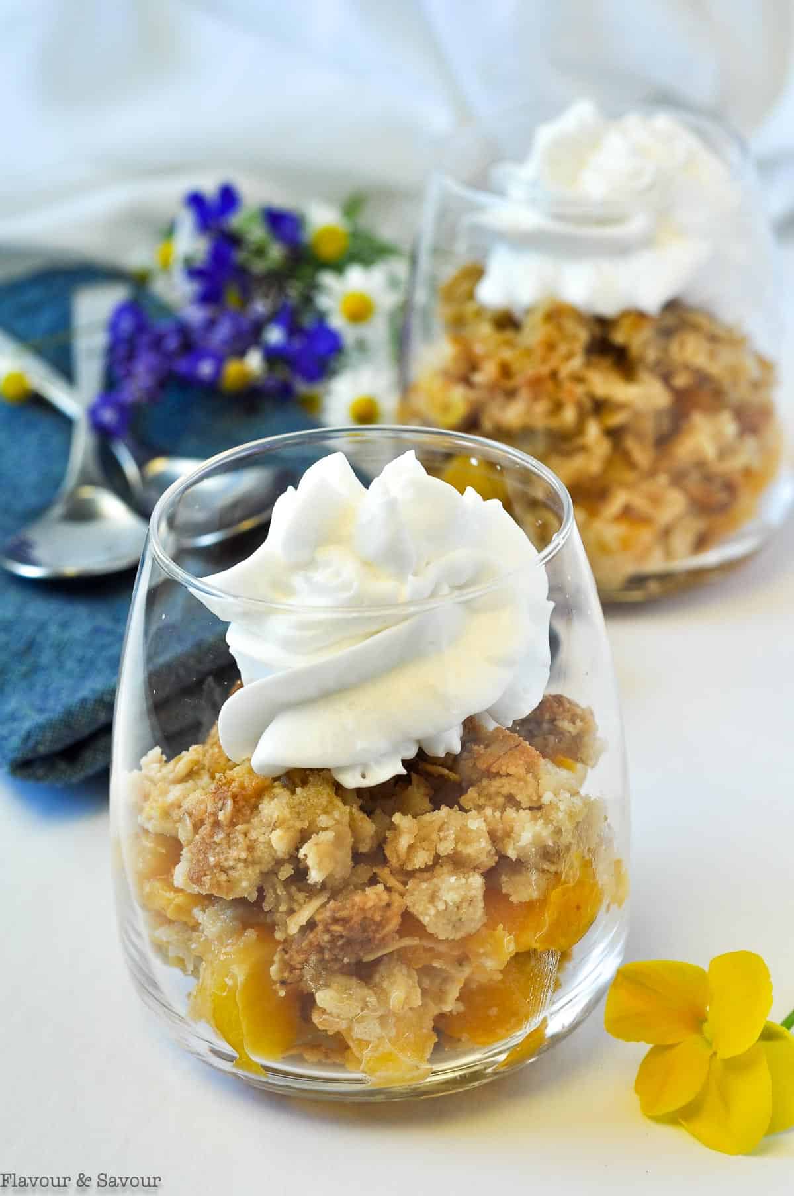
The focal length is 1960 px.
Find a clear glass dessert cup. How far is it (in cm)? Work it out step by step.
Location: (389, 862)
Opposite edges: (370, 432), (370, 1097)
Size in pixels = 1097 - 432 = 665 px
Physical size ≈ 10.6 cm
Distance = focal length * physical size / size in pixels = 1960 * 10.6 / 665 = 31.2 cm
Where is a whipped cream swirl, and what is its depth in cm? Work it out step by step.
Location: (368, 631)
Opposite edges: (220, 718), (527, 539)
Size in pixels = sqrt((527 - 220)^2 + (718 - 539)^2) = 355 px
Physical size ≈ 5.6 cm
Distance = focal length * physical size / size in pixels = 1960 * 5.6 / 355 = 30.9 cm
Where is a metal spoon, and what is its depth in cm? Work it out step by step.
Location: (204, 498)
Opposite edges: (124, 476), (270, 509)
Size in pixels = sqrt((270 - 124)^2 + (509 - 476)^2) = 150 px
Physical size ≈ 2.9 cm
Distance = focal length * physical size / size in pixels = 1960 * 2.9 / 150 = 37.9 cm
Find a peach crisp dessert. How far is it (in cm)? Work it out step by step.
Location: (379, 793)
Opposite edges: (355, 1071), (408, 453)
Size in pixels = sqrt((408 - 355)^2 + (1071 - 453)^2) = 620 px
Physical size ≈ 9.7 cm
Distance = focal length * physical size / size in pixels = 1960 * 9.7 / 620 = 30.7 cm
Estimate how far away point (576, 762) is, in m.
0.328
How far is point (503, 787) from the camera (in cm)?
30.9
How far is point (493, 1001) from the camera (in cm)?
31.0
